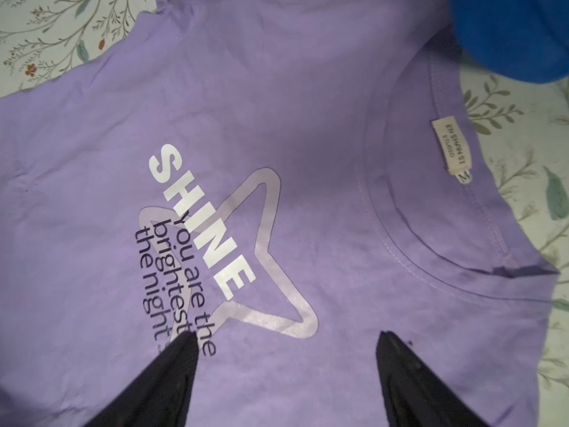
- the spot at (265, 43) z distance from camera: 204 millimetres.
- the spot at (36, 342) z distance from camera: 254 millimetres.
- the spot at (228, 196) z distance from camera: 210 millimetres.
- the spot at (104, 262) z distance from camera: 236 millimetres.
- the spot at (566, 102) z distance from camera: 158 millimetres.
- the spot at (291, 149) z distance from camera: 198 millimetres.
